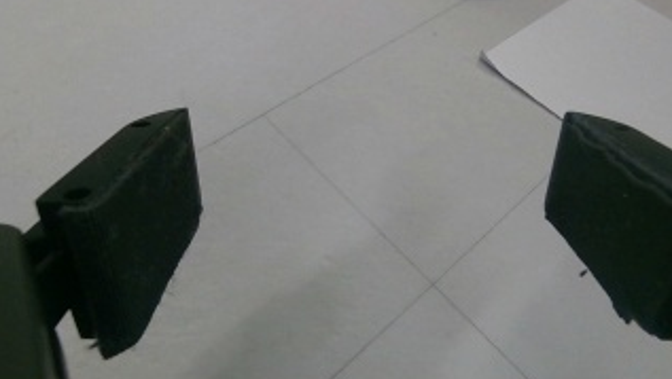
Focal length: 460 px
The camera sees the spot at pixel (380, 197) at a depth of 16.4 centimeters.
The straight-line distance between the spot at pixel (584, 164) and the paper at (658, 75) is 16.4 centimeters.
The camera is separated from the spot at pixel (632, 117) by 19.3 centimeters.
Of the spot at pixel (584, 164) and the paper at (658, 75), the lower depth value goes to the spot at pixel (584, 164).
In the real scene, the spot at pixel (564, 282) and the spot at pixel (177, 221) are separated by 12.4 centimeters, point to point.
The estimated depth of the spot at pixel (30, 119) from the camera is 17.2 centimeters.
The scene depth at the spot at pixel (177, 221) is 9.1 centimeters.
